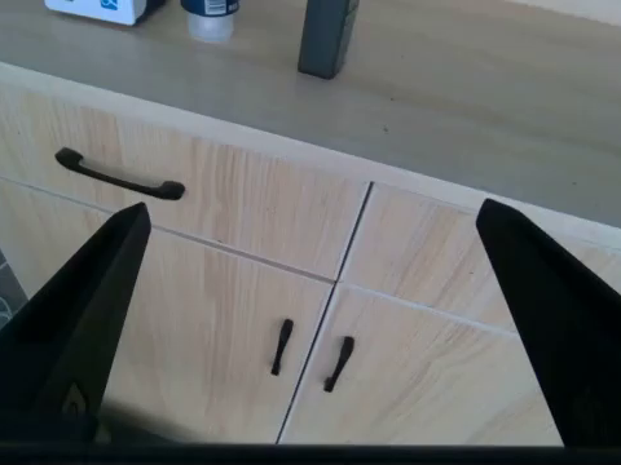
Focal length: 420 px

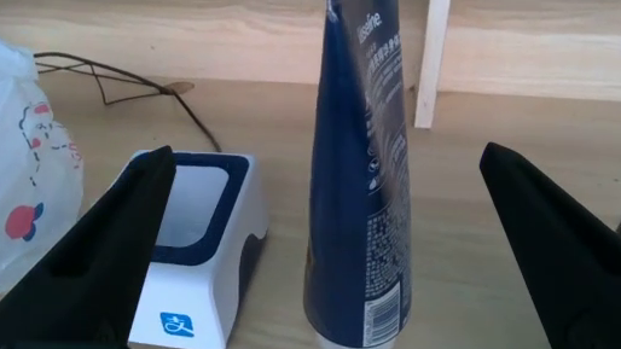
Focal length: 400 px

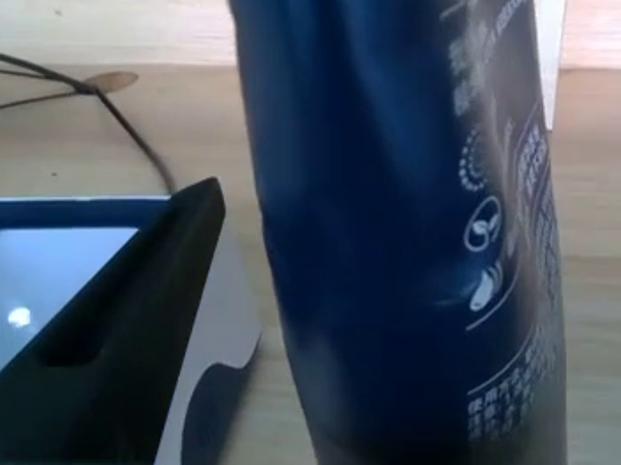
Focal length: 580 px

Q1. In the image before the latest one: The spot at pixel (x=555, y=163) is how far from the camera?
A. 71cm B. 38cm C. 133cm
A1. B

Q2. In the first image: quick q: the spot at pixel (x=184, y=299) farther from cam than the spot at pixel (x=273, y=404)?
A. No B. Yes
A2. A

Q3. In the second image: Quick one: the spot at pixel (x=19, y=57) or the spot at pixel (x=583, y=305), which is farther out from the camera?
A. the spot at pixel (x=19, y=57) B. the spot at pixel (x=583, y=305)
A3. A

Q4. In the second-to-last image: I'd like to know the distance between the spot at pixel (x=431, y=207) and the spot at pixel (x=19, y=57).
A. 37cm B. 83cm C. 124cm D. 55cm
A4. A

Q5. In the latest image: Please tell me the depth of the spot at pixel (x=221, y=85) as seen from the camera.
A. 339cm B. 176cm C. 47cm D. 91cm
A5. C

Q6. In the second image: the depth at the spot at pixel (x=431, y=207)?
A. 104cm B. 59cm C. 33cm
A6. C

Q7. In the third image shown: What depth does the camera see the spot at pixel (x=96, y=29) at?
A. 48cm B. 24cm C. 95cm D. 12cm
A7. A

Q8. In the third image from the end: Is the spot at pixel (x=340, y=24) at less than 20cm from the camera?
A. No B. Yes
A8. A

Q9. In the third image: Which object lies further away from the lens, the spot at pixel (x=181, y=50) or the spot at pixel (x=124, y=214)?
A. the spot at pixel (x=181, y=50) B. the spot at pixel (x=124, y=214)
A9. A

